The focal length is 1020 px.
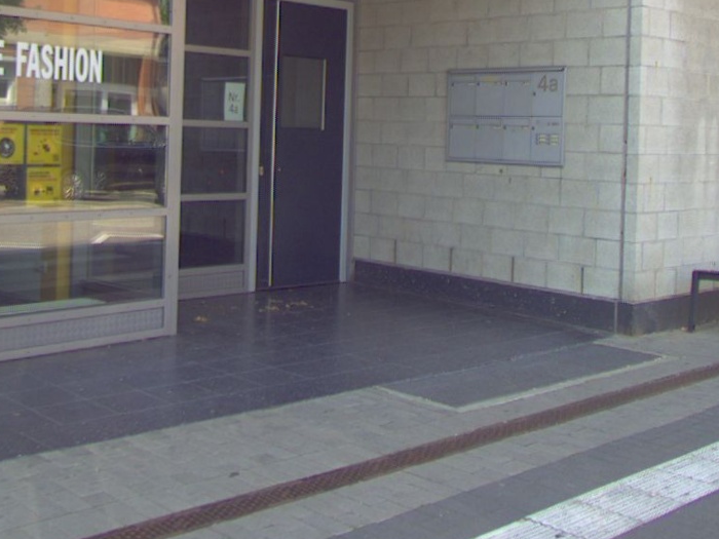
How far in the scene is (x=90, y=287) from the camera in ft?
23.4

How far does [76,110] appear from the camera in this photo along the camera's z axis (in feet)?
19.0

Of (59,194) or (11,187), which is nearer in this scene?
(59,194)

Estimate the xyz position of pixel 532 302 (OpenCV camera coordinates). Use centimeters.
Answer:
(128, 22, 794)

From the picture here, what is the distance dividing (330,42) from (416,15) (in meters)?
0.79

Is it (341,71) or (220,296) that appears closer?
(220,296)

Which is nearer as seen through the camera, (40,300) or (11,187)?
(11,187)

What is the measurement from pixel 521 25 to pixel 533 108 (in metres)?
0.63

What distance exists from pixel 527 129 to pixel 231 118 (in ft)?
7.52

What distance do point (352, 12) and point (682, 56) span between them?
2.82m

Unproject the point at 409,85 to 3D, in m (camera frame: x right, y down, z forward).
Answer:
(0.41, -1.50, 8.66)

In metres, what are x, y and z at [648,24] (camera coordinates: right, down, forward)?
(1.99, -1.64, 7.17)

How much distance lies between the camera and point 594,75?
24.5 ft

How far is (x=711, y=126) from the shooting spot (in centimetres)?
793

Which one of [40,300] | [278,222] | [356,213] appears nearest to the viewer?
[40,300]

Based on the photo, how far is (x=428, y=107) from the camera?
8.51m

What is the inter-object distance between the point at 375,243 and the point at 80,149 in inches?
119

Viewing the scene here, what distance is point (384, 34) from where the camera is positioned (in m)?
8.78

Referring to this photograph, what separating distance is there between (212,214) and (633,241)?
4.63m

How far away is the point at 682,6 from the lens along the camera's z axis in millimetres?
7475

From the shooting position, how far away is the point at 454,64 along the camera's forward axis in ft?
27.2

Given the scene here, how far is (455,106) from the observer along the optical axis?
8.29 meters

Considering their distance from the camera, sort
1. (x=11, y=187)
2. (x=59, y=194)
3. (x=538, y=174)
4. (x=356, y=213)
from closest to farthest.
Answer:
(x=59, y=194) < (x=11, y=187) < (x=538, y=174) < (x=356, y=213)
